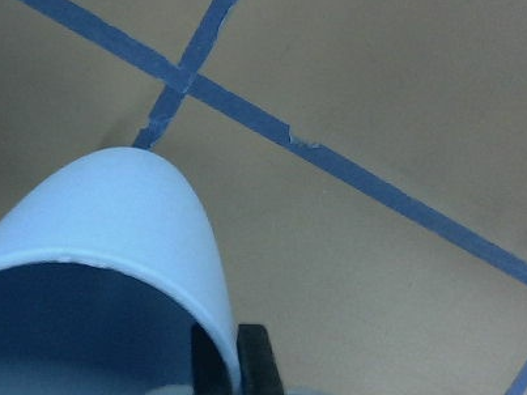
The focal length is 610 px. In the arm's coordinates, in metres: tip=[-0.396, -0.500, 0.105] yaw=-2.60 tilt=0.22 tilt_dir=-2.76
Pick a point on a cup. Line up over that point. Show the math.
Cup: pixel (67, 314)
Where the gripper would land: (155, 241)
Offset right in the image: about -0.040 m
Offset up in the image: about -0.009 m
Image right, in the arm's axes = (cos(yaw), sin(yaw)) = (cos(-2.60), sin(-2.60)) = (-0.857, -0.516)
Image up, in the arm's axes = (-sin(yaw), cos(yaw)) = (0.516, -0.857)
Move = offset right * image right + offset up * image up = -0.040 * (-0.857, -0.516) + (-0.009) * (0.516, -0.857) = (0.030, 0.028) m
Target = tip + move = (-0.396, -0.500) + (0.030, 0.028) = (-0.366, -0.472) m
Distance to move = sqrt(0.030^2 + 0.028^2) = 0.041 m
Already lined up (within 0.02 m)? 0.041 >= 0.02, so no
